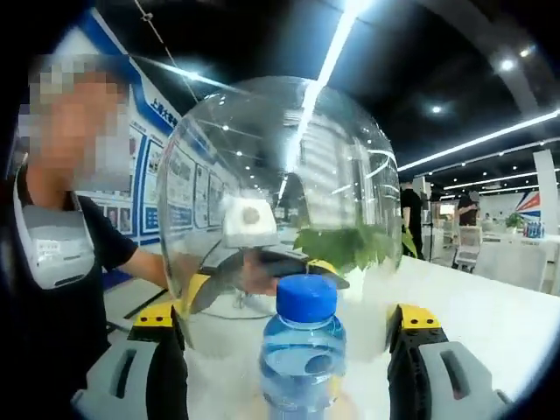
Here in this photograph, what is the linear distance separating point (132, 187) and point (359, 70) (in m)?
2.96

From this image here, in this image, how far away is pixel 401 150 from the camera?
10.974 ft

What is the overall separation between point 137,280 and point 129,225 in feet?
2.34

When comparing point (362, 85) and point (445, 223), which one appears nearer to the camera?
point (362, 85)

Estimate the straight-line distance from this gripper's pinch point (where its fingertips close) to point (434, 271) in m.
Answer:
0.94

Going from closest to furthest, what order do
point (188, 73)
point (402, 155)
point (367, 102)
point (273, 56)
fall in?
point (188, 73) → point (273, 56) → point (367, 102) → point (402, 155)

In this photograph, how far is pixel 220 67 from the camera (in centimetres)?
177.6

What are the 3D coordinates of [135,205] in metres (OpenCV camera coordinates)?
(-1.562, -0.101, 1.430)

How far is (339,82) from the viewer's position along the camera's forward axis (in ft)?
6.62

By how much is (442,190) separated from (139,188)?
21.144 feet

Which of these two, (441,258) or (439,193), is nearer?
(441,258)

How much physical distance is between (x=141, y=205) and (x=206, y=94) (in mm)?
1906

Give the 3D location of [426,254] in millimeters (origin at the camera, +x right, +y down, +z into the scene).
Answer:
(2809, 791, 2908)

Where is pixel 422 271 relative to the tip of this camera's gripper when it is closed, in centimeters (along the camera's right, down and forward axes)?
(66.2, 22.8, 58.7)

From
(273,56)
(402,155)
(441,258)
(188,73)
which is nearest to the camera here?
(188,73)

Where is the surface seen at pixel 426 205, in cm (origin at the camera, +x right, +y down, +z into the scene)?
(281.6, -19.8, 297.7)

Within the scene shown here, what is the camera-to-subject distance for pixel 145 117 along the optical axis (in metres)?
1.40

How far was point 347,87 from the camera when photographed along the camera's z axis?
2.08m

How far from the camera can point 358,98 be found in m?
2.25

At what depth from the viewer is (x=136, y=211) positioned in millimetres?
1448

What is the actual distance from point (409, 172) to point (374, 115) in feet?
7.98

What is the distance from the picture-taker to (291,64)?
1.76 m

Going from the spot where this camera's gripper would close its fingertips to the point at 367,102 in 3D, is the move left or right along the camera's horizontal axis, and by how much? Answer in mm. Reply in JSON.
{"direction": "right", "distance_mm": 1227}

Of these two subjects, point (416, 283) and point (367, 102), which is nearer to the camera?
point (416, 283)

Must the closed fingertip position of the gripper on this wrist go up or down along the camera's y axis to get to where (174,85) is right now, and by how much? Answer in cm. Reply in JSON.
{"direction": "up", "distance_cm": 184.1}

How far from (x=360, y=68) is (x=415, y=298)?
2.50 meters

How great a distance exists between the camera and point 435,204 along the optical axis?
13.089ft
